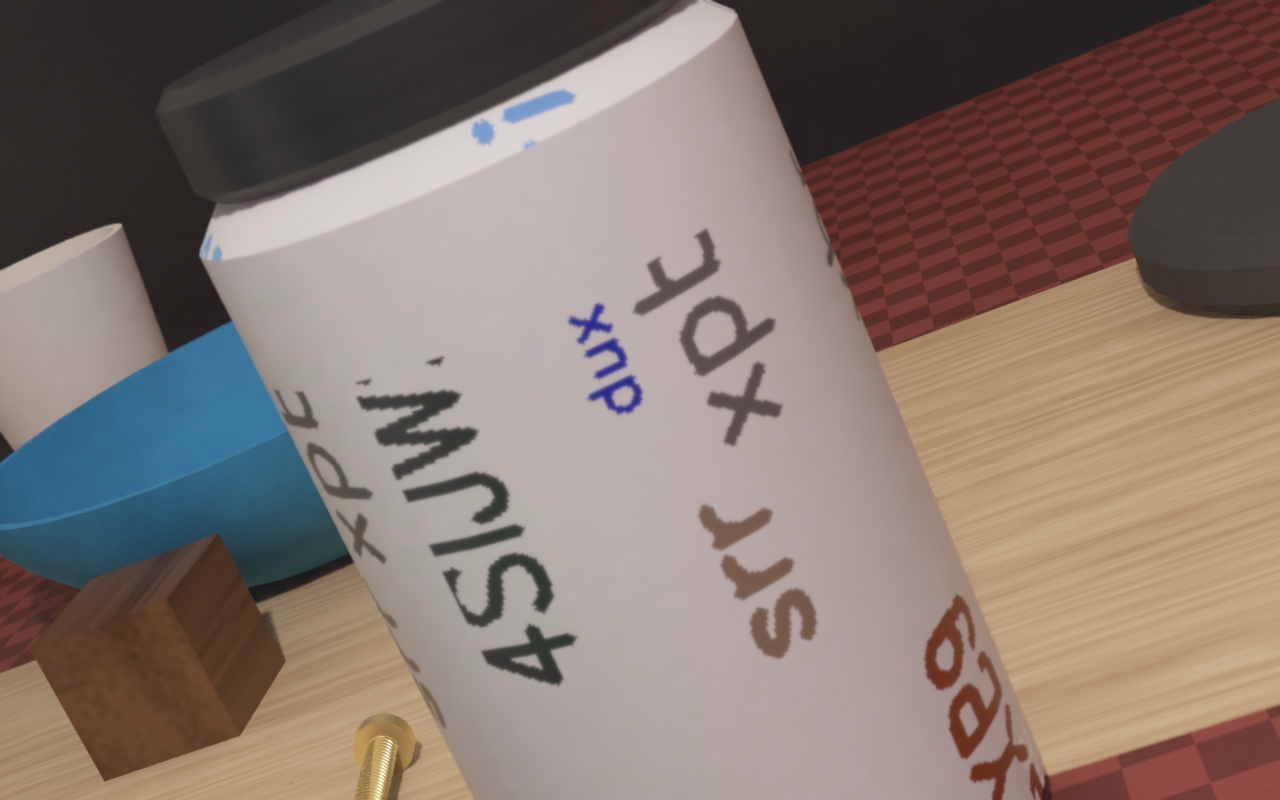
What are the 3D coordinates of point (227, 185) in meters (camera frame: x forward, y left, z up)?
(0.240, 0.048, 0.025)

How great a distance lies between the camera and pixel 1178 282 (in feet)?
1.407

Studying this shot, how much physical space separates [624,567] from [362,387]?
1.45 inches

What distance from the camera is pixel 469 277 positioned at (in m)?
0.228

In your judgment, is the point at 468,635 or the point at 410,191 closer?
the point at 410,191

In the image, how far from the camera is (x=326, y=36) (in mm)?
225

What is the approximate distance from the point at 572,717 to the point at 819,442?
45 mm

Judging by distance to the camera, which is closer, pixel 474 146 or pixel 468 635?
pixel 474 146

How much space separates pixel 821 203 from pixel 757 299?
432 millimetres

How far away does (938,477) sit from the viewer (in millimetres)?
411

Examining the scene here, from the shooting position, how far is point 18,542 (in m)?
0.497

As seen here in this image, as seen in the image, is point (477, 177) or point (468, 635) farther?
point (468, 635)

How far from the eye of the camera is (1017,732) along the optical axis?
27.4cm

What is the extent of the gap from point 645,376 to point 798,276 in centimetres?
2.6

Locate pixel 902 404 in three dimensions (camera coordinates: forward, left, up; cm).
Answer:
(45.9, -5.9, -0.1)

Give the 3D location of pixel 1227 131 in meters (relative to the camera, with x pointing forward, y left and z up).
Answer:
(0.484, -0.139, 0.063)

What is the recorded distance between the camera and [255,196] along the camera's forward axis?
0.239 meters

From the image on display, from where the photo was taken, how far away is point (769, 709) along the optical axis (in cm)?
24.6

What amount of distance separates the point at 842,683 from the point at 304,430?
0.072m

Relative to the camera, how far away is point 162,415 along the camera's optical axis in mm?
618

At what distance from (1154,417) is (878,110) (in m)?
0.472
